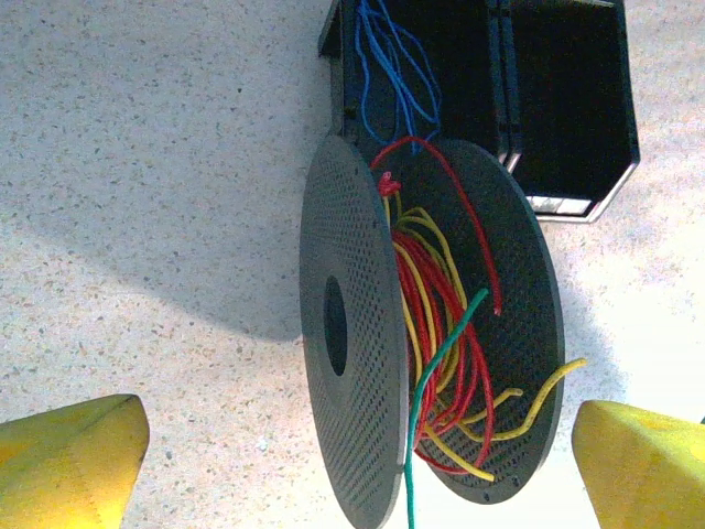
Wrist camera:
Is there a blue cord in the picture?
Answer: Yes, there is a blue cord.
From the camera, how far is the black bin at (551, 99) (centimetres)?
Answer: It's 41cm away.
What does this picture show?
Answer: A dark grey spool holding tangled red and yellow cords lies on a pale speckled surface, with a green cord across it, black bins nearby, and yellow gripper fingers at the edges.
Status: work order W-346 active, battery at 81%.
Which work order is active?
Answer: The active work order is W-346.
